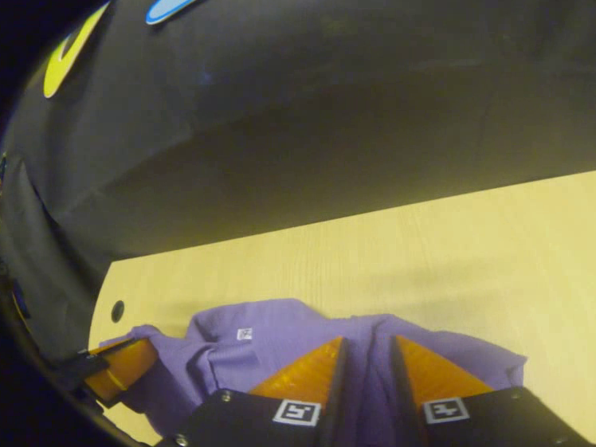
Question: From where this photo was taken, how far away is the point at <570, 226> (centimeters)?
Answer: approximately 17.5 cm

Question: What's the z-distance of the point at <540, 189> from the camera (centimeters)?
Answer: approximately 23.2 cm

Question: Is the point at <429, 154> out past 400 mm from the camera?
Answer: nope

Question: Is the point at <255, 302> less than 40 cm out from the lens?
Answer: yep

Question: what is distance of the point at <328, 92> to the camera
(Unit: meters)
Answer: approximately 0.215 m

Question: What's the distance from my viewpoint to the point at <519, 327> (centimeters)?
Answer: approximately 14.6 cm

